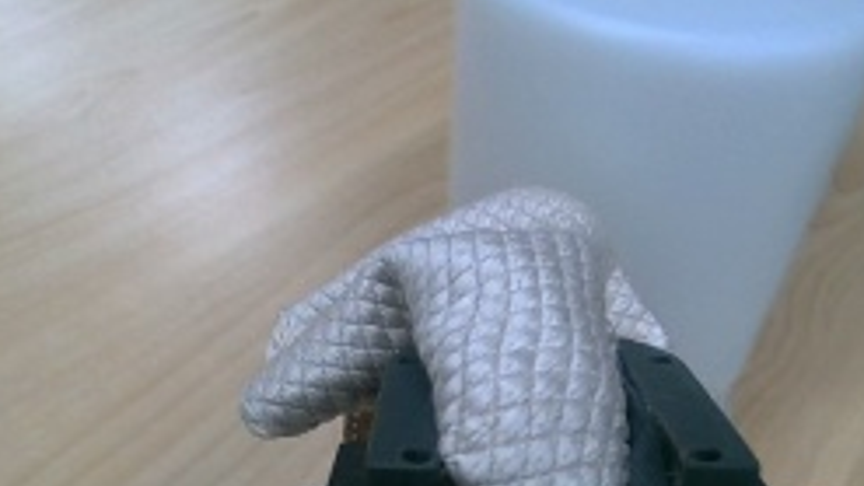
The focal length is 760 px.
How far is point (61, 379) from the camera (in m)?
0.223
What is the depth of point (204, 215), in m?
0.272
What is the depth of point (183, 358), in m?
0.229
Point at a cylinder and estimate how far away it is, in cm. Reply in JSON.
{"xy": [673, 134], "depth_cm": 13.0}
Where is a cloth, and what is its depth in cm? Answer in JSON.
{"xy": [533, 396], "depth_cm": 8.1}
